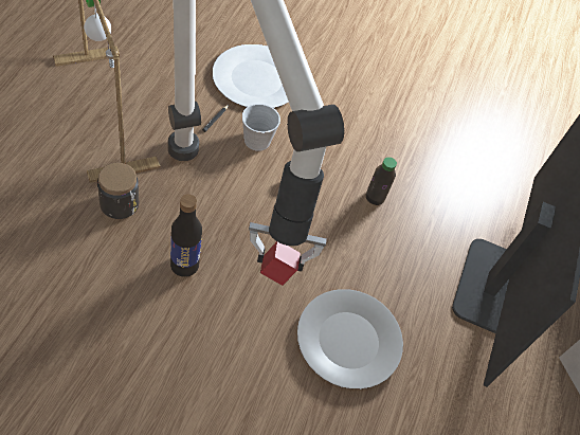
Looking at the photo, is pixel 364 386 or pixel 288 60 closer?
pixel 288 60

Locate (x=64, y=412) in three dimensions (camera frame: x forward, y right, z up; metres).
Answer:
(1.264, -0.408, -0.352)

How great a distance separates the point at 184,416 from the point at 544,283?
0.684 m

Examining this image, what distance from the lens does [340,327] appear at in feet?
4.728

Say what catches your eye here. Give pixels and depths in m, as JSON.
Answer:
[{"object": "ball", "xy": [95, 29], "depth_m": 1.433}, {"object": "plate", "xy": [349, 339], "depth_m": 1.430}, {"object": "cup", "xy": [259, 122], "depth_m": 1.688}]

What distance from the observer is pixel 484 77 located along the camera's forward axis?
1.946m

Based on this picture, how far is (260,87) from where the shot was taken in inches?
70.55

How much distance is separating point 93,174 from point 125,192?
15.6cm

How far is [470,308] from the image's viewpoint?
150.7 centimetres

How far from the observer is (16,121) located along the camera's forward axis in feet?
5.308

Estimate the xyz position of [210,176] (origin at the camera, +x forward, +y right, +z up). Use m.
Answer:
(1.613, -0.184, 0.095)

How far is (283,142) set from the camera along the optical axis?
1.704 metres

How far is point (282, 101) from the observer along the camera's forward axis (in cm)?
176.3

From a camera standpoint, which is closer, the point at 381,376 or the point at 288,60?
the point at 288,60

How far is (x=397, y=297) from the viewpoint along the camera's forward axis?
1.506 metres

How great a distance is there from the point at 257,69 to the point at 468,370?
0.916 metres

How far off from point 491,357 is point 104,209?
84.3cm

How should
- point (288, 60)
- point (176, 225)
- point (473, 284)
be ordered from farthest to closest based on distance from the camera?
1. point (473, 284)
2. point (176, 225)
3. point (288, 60)
